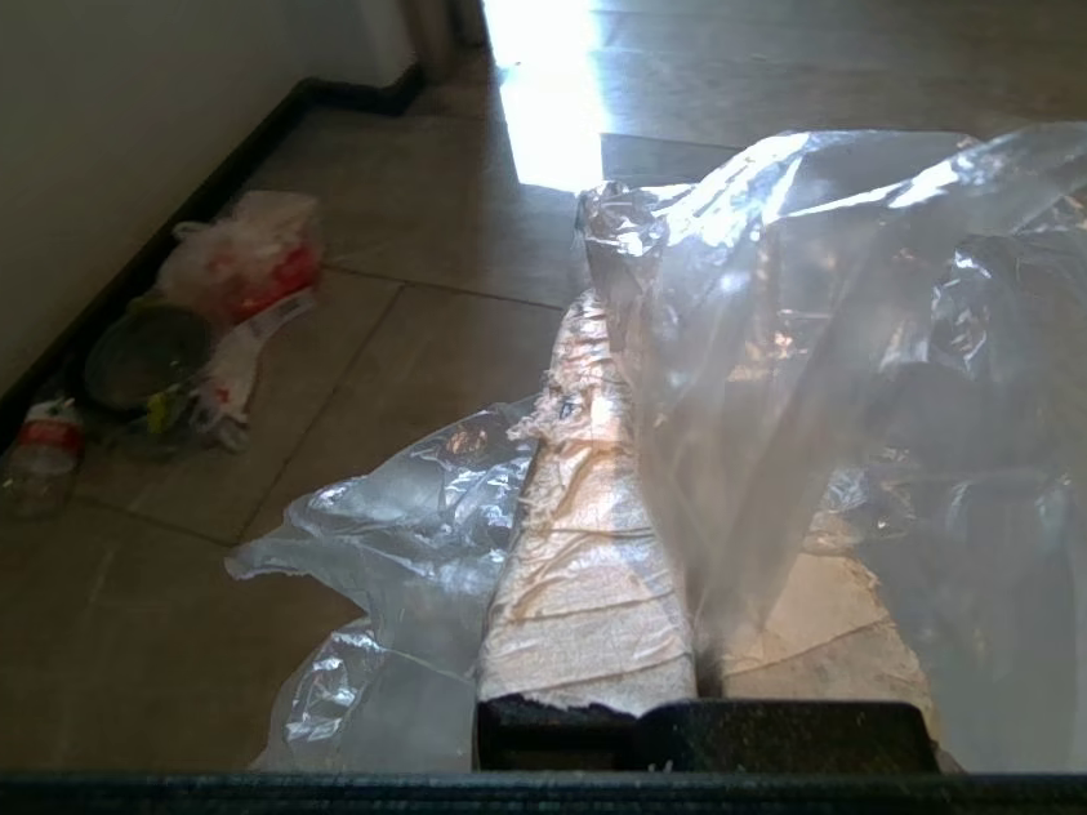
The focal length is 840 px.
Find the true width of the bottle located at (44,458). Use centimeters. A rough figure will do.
7 centimeters or so.
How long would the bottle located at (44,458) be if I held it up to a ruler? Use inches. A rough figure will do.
That's around 6 inches.
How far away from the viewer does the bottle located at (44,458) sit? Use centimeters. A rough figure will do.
About 94 centimeters.
